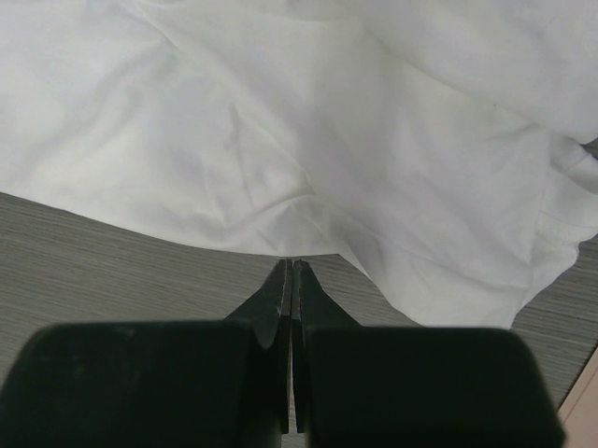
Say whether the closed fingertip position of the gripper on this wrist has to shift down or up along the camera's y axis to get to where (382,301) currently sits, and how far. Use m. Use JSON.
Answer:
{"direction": "down", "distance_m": 0.020}

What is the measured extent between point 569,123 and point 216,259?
0.511ft

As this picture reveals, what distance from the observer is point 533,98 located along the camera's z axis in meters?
0.122

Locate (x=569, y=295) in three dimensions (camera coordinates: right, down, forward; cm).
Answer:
(11.9, 3.2, 16.0)

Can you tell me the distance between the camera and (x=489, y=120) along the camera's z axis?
13.2cm

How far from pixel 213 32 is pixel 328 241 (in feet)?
0.312

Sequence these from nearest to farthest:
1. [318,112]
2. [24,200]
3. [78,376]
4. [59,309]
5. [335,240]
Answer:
1. [78,376]
2. [318,112]
3. [335,240]
4. [24,200]
5. [59,309]

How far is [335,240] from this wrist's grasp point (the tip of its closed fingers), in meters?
0.024

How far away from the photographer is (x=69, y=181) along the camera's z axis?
0.571ft

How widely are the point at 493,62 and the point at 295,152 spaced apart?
0.248 ft

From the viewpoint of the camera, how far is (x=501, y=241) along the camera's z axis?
14.5 centimetres

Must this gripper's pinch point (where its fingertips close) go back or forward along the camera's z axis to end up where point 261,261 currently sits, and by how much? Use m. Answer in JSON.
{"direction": "forward", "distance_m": 0.029}

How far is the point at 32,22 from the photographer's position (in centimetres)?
14.8

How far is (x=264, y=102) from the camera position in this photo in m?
0.142

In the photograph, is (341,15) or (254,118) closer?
(341,15)

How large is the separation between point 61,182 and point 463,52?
0.182 meters

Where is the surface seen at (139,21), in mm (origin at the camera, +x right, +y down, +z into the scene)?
(-62, -78, 140)

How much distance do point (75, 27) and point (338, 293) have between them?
161 millimetres

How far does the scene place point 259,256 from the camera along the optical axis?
17.8 cm

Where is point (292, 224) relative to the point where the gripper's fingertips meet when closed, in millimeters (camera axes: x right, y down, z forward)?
(-1, -18, 14)

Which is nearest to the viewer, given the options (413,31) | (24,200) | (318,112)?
(413,31)

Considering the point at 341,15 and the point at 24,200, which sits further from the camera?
the point at 24,200

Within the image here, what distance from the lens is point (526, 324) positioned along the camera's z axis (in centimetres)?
16.9

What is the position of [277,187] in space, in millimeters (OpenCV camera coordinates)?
(-10, -16, 157)

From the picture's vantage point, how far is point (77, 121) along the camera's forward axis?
0.162 m

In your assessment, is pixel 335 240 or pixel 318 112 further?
pixel 335 240
